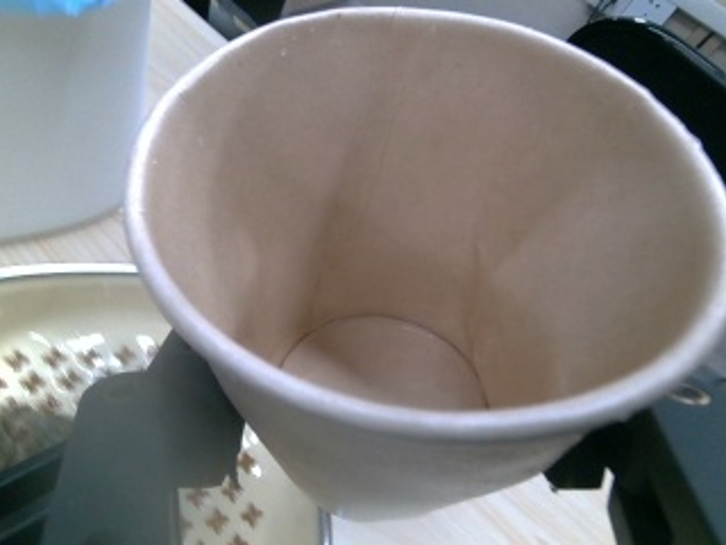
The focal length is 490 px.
### Work out whether the empty cup at x=436, y=248 or point x=355, y=128 is the more distant one.
The empty cup at x=436, y=248.

### i need the depth for point x=674, y=171
Answer in centimetres.
7.2 cm.

### For this image, determine the depth of point x=550, y=203. Answer in centimetres.
9.2 cm.

